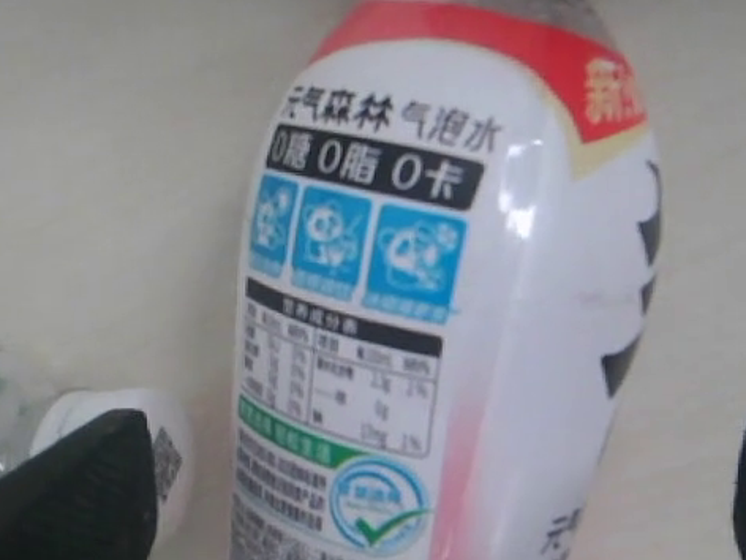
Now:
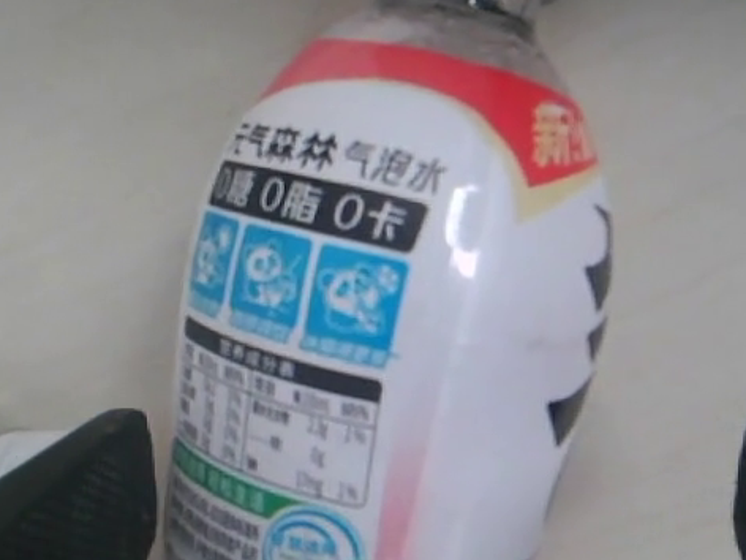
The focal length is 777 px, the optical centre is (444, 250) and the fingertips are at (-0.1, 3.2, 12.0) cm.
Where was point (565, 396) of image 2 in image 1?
[618, 349]
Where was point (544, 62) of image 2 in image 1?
[593, 17]
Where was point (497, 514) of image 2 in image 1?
[552, 464]
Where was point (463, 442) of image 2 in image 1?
[521, 395]
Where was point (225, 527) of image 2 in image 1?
[292, 478]
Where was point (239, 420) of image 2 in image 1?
[304, 375]
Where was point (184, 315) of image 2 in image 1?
[244, 276]
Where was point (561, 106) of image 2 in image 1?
[612, 62]
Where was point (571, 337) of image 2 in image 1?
[624, 292]
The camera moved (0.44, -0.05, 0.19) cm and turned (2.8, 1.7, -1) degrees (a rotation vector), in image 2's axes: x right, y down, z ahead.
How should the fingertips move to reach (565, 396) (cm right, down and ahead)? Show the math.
In image 1: (618, 349)
Lens distortion: small
Corrected for the turn = (618, 349) rotated by (-2.8, -1.7, 1) degrees = (593, 390)
Disparity in x = 593 − 565 = 28 px
Pixels from centre = 593 − 444 = 149 px
Depth = (focal length × move right − pixels from centre × move ahead) / disparity = (777 × 0.44 − 149 × 0.19) / 28 = (341.88 − 28.31) / 28 = 313.57 / 28 = 11.2 cm
Right of the camera = (x − centre x) × depth / focal length = (565 − 444) × 11.2 / 777 = 1.7 cm
Down from the camera = (y − centre y) × depth / focal length = (396 − 250) × 11.2 / 777 = 2.1 cm
From the fingertips = (right, down, depth) − fingertips = (1.7, 2.1, 11.2) − (-0.1, 3.2, 12.0) = (1.8, -1.1, -0.8) cm
Would closing now pinch that exact spot? maybe
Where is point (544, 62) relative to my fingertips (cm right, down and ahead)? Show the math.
In image 1: (593, 17)
Lens distortion: small
Corrected for the turn = (593, 17) rotated by (-2.8, -1.7, 1) degrees = (571, 61)
Disparity in x = 571 − 544 = 27 px
Pixels from centre = 571 − 444 = 127 px
Depth = (focal length × move right − pixels from centre × move ahead) / disparity = (777 × 0.44 − 127 × 0.19) / 27 = (341.88 − 24.13) / 27 = 317.75 / 27 = 11.8 cm
Right of the camera = (x − centre x) × depth / focal length = (544 − 444) × 11.8 / 777 = 1.5 cm
Down from the camera = (y − centre y) × depth / focal length = (62 − 250) × 11.8 / 777 = -2.9 cm
From the fingertips = (right, down, depth) − fingertips = (1.5, -2.9, 11.8) − (-0.1, 3.2, 12.0) = (1.6, -6.1, -0.2) cm
Would closing now pinch that exact spot? no
